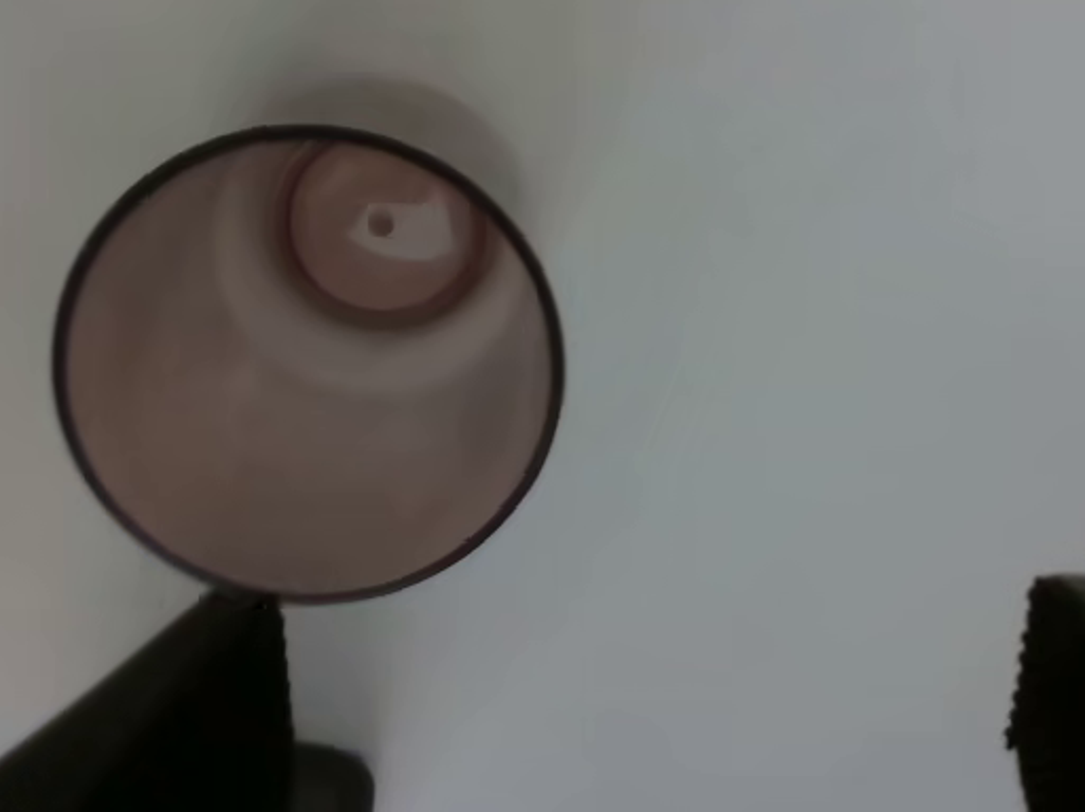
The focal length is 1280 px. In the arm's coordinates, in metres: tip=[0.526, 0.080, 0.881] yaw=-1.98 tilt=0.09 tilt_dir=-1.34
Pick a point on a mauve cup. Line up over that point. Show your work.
Mauve cup: pixel (311, 337)
Spot straight below the gripper: (572, 202)
Offset right in the picture ≈ -0.055 m
Offset up in the picture ≈ -0.026 m
Picture right, in the arm's axes = (cos(yaw), sin(yaw)) = (cos(-1.98), sin(-1.98)) = (-0.398, -0.917)
Picture up, in the arm's axes = (-sin(yaw), cos(yaw)) = (0.917, -0.398)
Move = offset right · picture right + offset up · picture up = -0.055 · (-0.398, -0.917) + (-0.026) · (0.917, -0.398) = (-0.002, 0.061) m
Target = tip + move = (0.526, 0.080) + (-0.002, 0.061) = (0.524, 0.141) m
Length of the move = √((-0.002)² + 0.061²) = 0.061 m
Lined up to begin with (within 0.02 m)? 0.061 ≥ 0.02, so no
